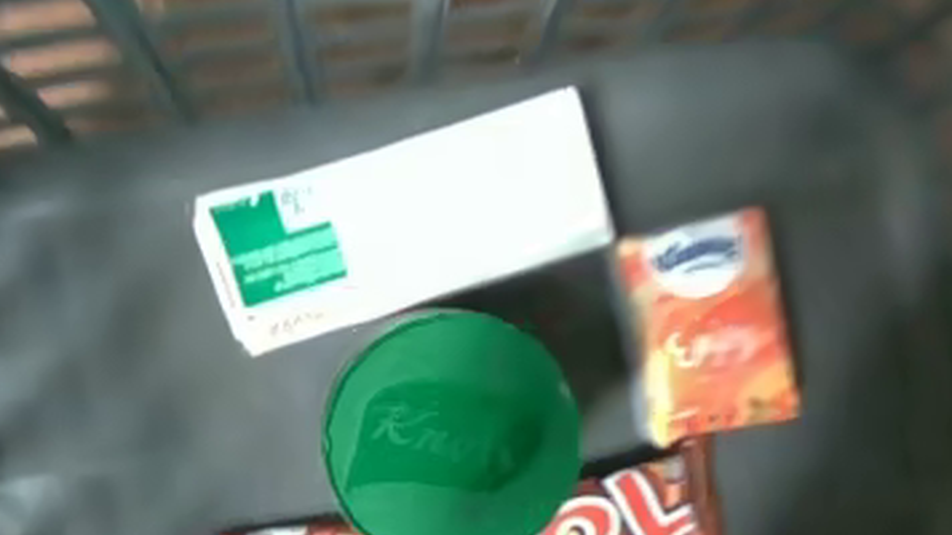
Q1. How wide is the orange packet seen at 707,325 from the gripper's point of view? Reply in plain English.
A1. Approximately 5.2cm.

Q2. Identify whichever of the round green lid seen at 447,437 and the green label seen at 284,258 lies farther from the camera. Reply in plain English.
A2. The green label sits farther back.

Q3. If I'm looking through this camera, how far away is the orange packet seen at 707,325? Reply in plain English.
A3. The camera is 28.6cm from the orange packet seen at 707,325.

